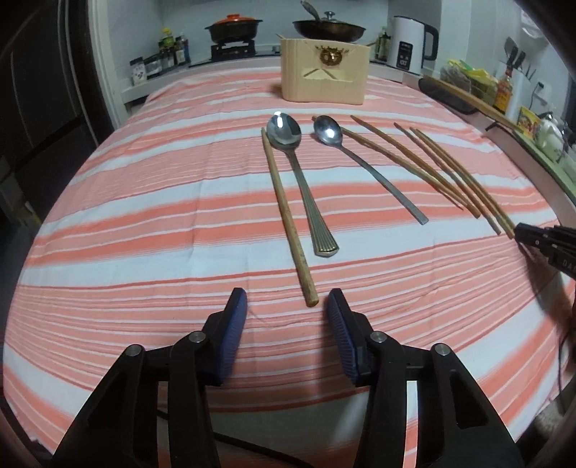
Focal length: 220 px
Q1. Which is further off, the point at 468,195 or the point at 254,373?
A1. The point at 468,195

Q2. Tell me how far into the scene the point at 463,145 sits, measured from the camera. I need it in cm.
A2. About 25.8cm

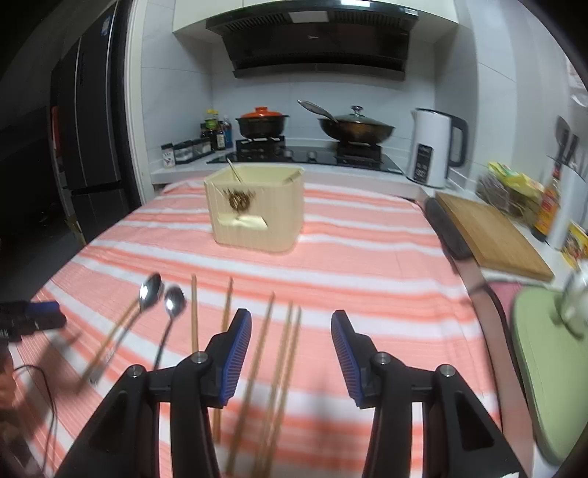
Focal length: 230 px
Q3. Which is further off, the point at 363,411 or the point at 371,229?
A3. The point at 371,229

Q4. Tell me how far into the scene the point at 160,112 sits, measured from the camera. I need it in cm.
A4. About 67.4cm

